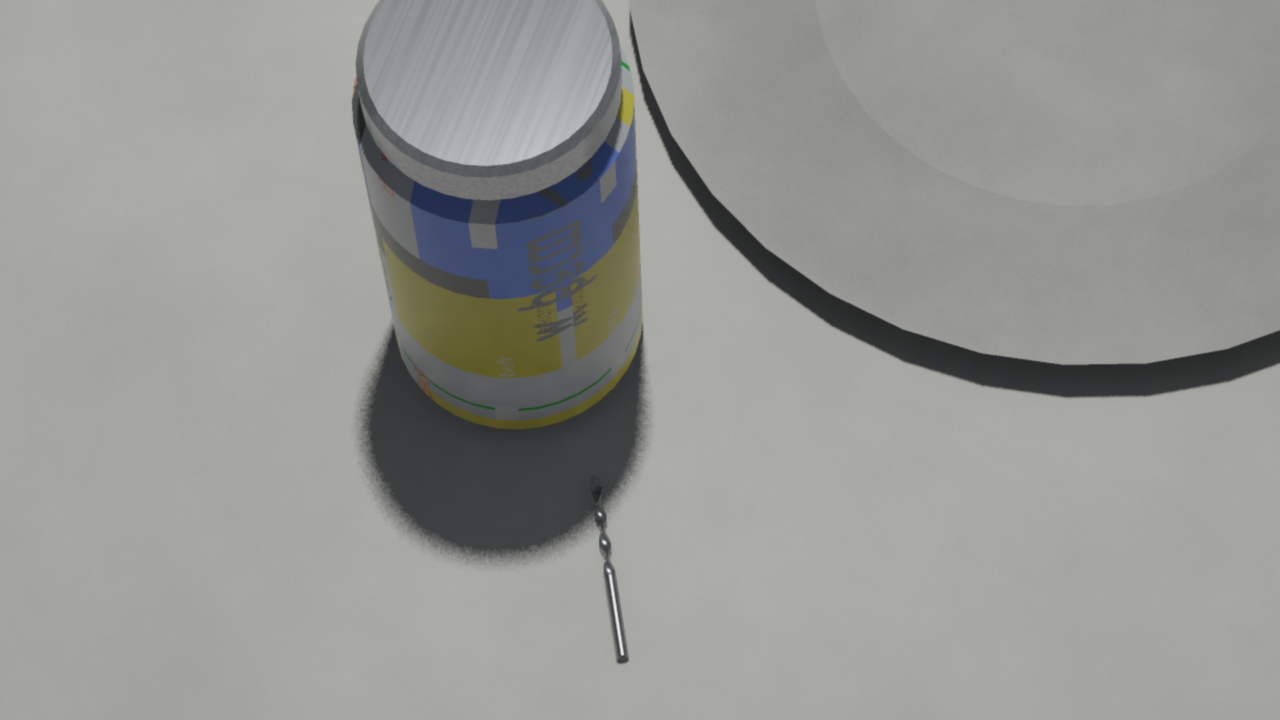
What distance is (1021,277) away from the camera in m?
0.858

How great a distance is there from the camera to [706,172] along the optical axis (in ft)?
2.854

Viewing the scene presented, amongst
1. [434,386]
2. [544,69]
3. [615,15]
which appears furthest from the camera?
[615,15]

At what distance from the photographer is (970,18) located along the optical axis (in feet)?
2.958

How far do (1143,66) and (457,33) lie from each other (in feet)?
0.793

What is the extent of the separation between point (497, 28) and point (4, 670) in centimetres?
22.5

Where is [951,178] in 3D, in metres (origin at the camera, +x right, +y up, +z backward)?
(0.087, 0.051, -0.879)

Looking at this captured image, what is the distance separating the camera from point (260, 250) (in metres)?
0.878

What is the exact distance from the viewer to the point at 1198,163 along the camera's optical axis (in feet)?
2.887

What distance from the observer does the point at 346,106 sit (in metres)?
0.897

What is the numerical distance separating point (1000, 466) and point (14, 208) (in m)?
0.285

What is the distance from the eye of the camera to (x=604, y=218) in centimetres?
76.4

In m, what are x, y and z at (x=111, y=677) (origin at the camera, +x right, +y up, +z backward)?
(-0.138, -0.083, -0.825)

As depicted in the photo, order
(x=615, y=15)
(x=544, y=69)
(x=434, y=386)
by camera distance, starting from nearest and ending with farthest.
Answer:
(x=544, y=69), (x=434, y=386), (x=615, y=15)

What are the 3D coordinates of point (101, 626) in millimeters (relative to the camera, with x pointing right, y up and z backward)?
(-142, -70, -831)

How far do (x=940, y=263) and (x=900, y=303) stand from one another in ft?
0.058

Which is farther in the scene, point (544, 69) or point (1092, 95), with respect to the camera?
point (1092, 95)

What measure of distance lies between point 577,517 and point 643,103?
12.8cm

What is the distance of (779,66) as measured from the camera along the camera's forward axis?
890mm

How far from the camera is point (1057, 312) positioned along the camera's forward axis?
852 mm

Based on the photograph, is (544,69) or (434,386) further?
(434,386)

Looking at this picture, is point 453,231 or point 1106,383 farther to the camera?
point 1106,383
